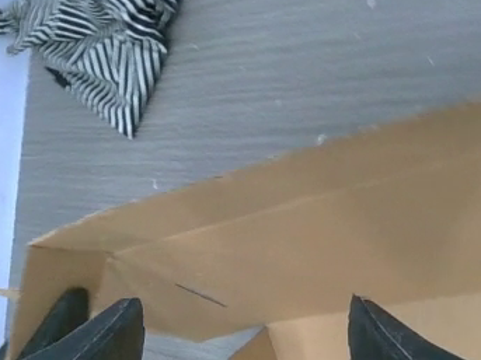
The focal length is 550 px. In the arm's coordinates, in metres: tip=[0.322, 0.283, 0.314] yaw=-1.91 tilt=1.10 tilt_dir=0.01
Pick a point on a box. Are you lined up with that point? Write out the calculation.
Box: pixel (439, 223)
Where the gripper would land if lowered straight down: (478, 308)
Gap right in the picture ≈ 0.013 m, ignoring height (the point only appears left of the landing spot because of the viewpoint)
Gap up in the picture ≈ 0.042 m
Picture right, in the arm's axes = (cos(yaw), sin(yaw)) = (cos(-1.91), sin(-1.91)) = (-0.333, -0.943)
Picture up, in the arm's axes = (-sin(yaw), cos(yaw)) = (0.943, -0.333)
Move = gap right × picture right + gap up × picture up = 0.013 × (-0.333, -0.943) + 0.042 × (0.943, -0.333) = (0.035, -0.026) m
New position = tip + move = (0.322, 0.283) + (0.035, -0.026) = (0.357, 0.257) m
Length of the move = √(0.035² + (-0.026)²) = 0.044 m
Lined up (within 0.02 m)? 0.044 ≥ 0.02, so no
